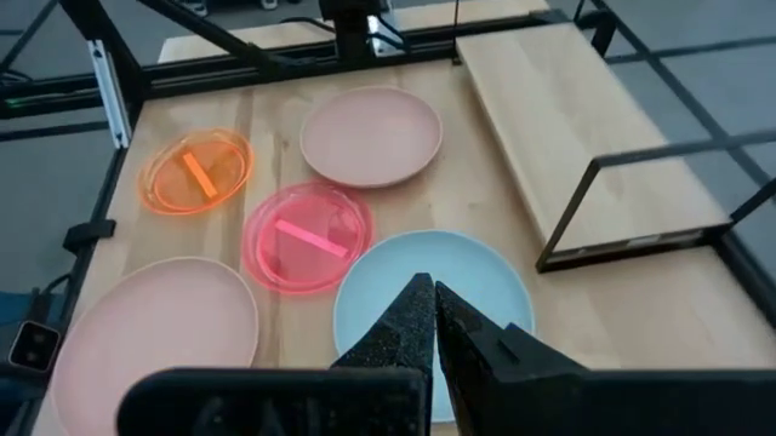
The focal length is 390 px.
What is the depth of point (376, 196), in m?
0.499
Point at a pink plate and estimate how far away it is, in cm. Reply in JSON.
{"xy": [173, 319], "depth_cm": 41.5}
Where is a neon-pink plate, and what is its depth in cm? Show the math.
Pixel: (308, 228)
Edge pixels: (263, 285), (343, 190)
Span in pixels = sqrt((343 - 263)^2 + (285 - 190)^2) = 124 px
Physical span: about 14.9 cm
Distance = focal length * physical span / span in pixels = 390 * 14.9 / 124 = 46.9 cm
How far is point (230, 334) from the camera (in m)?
0.402
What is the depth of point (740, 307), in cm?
39.6
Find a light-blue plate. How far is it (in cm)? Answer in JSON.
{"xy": [462, 262], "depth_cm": 43.2}
